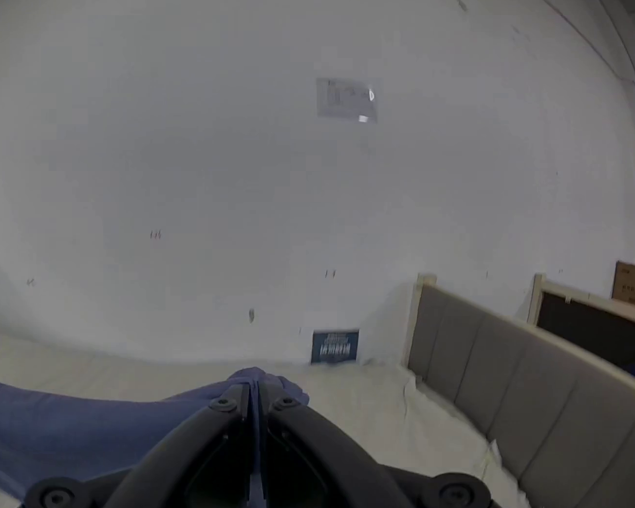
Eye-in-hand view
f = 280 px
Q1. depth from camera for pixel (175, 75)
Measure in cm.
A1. About 77 cm

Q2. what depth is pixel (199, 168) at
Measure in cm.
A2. About 84 cm

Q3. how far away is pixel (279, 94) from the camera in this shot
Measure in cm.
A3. About 86 cm

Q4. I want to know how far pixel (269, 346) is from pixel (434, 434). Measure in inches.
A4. About 25 in

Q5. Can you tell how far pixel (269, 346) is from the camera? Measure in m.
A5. About 0.95 m

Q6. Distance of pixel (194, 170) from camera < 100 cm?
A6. Yes

